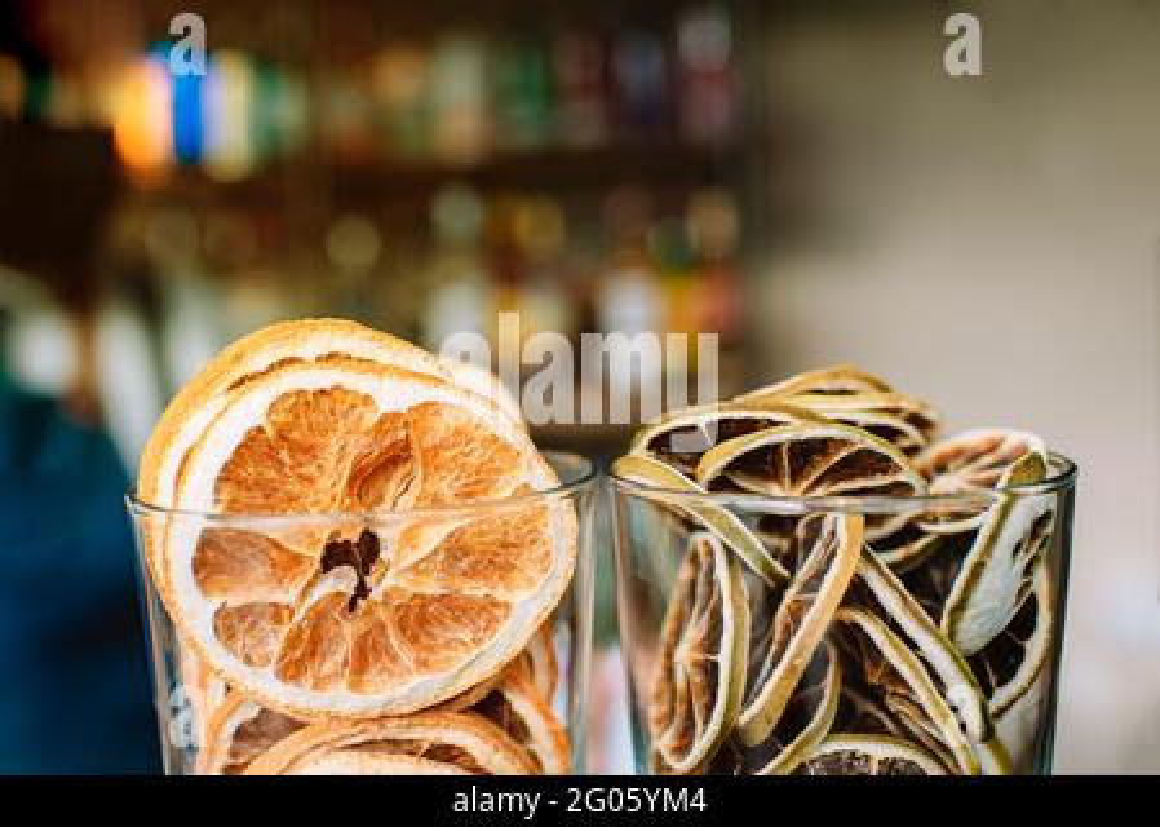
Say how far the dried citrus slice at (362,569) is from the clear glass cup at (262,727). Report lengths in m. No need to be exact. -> 0.04 m
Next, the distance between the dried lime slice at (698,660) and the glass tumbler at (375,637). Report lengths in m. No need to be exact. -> 0.06 m
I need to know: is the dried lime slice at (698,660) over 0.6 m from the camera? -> No
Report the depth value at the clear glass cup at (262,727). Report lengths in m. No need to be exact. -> 0.42 m
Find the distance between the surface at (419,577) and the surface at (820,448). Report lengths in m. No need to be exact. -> 0.08 m
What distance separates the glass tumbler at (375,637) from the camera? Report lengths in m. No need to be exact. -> 0.41 m
